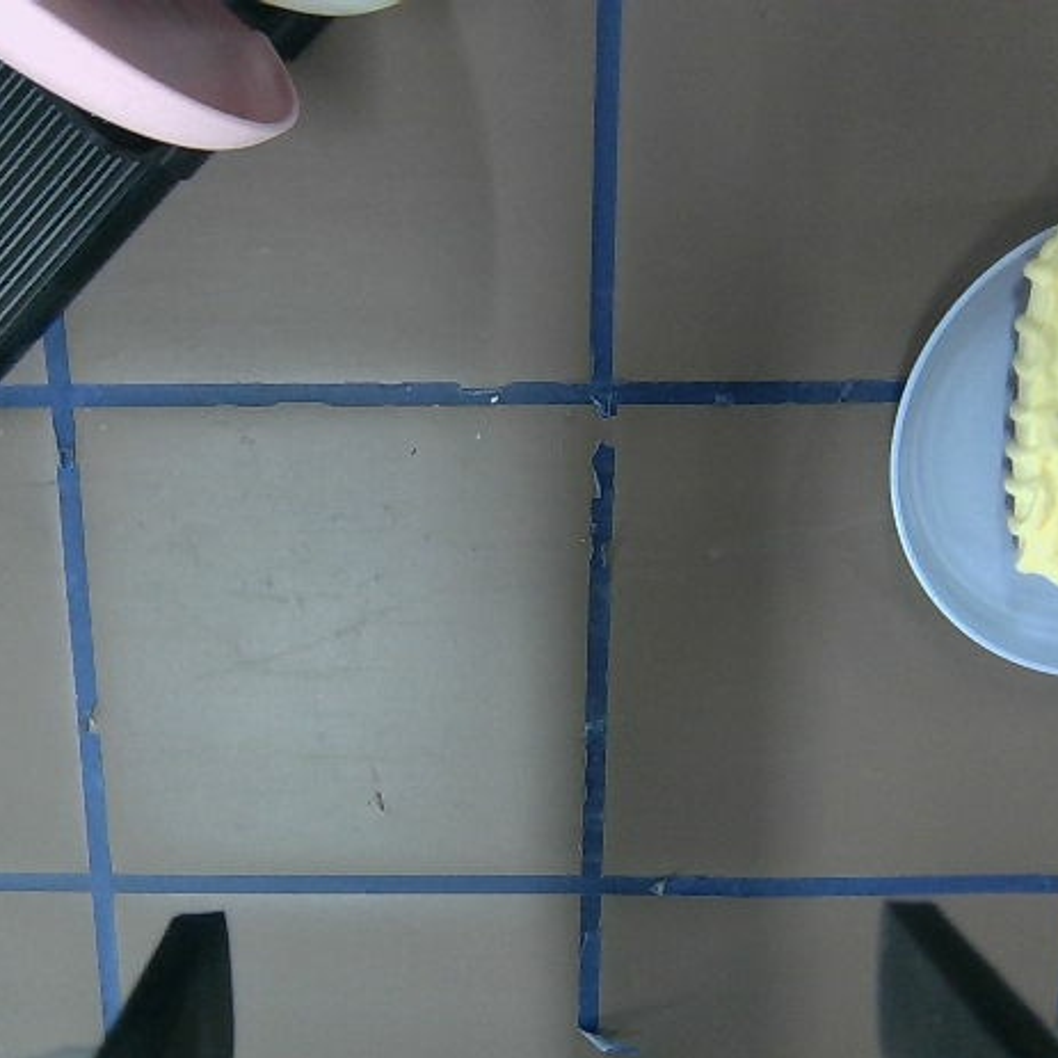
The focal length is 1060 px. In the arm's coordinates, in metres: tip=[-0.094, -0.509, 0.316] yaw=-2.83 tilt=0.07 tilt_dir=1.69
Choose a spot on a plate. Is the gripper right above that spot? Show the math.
Plate: pixel (947, 458)
Where the gripper would land: (505, 546)
Offset right in the image: about 0.194 m
Offset up in the image: about 0.038 m
Image right, in the arm's axes = (cos(yaw), sin(yaw)) = (cos(-2.83), sin(-2.83)) = (-0.952, -0.307)
Image up, in the arm's axes = (-sin(yaw), cos(yaw)) = (0.307, -0.952)
Move = offset right * image right + offset up * image up = 0.194 * (-0.952, -0.307) + 0.038 * (0.307, -0.952) = (-0.173, -0.096) m
Goal = tip + move = (-0.094, -0.509) + (-0.173, -0.096) = (-0.267, -0.605) m
Length of the move = sqrt((-0.173)^2 + (-0.096)^2) = 0.198 m
Lined up (within 0.02 m)? 0.198 >= 0.02, so no
